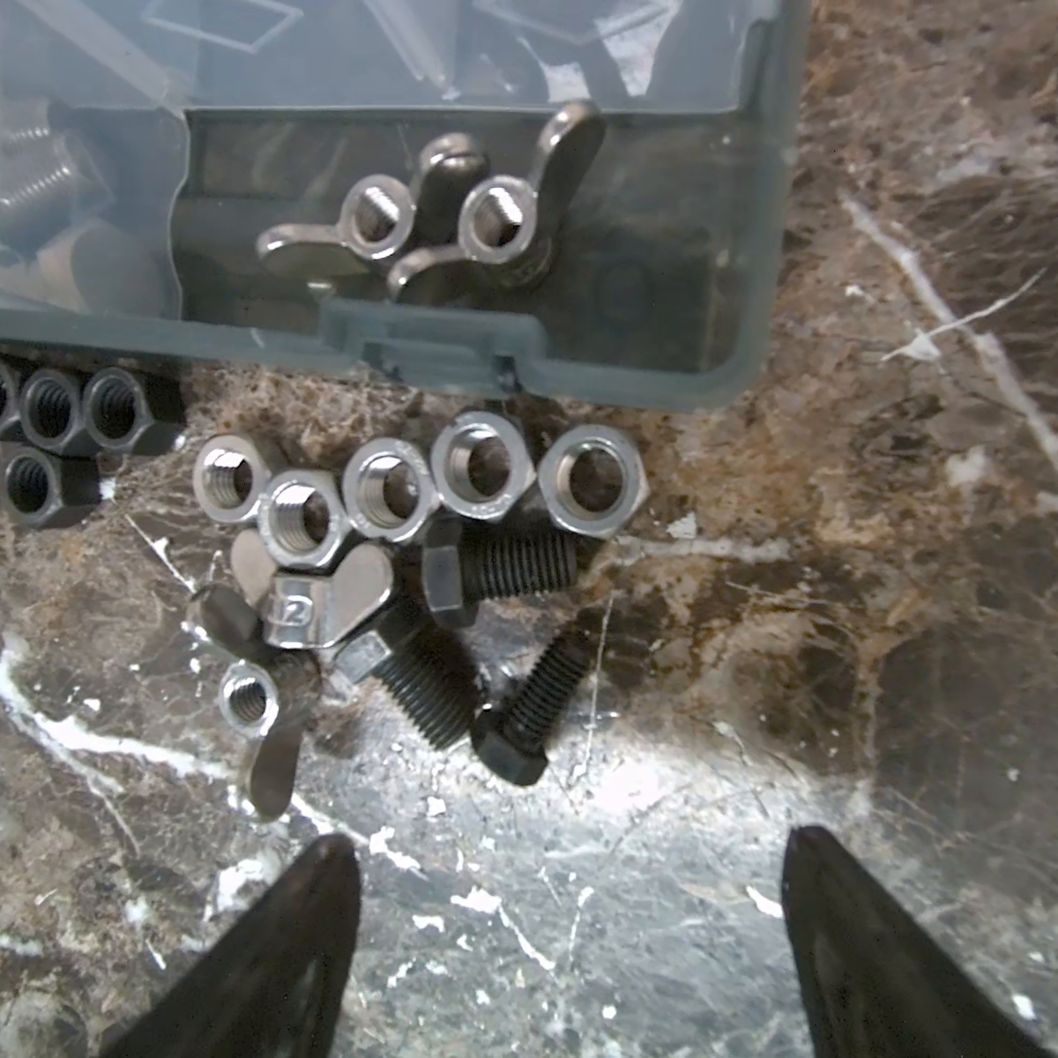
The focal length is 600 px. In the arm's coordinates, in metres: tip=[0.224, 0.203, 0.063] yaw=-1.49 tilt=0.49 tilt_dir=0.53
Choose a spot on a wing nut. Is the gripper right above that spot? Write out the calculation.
Wing nut: at (297, 609)
Going straight down, the gripper lands at: (617, 733)
Offset right in the image ~ -0.074 m
Offset up in the image ~ 0.030 m
Image right, in the arm's axes = (cos(yaw), sin(yaw)) = (cos(-1.49), sin(-1.49)) = (0.081, -0.997)
Image up, in the arm's axes = (-sin(yaw), cos(yaw)) = (0.997, 0.081)
Move = offset right * image right + offset up * image up = -0.074 * (0.081, -0.997) + 0.030 * (0.997, 0.081) = (0.024, 0.076) m
Target = tip + move = (0.224, 0.203) + (0.024, 0.076) = (0.248, 0.279) m
Distance to move = sqrt(0.024**2 + 0.076**2) = 0.080 m
Lined up (within 0.02 m)? 0.080 >= 0.02, so no
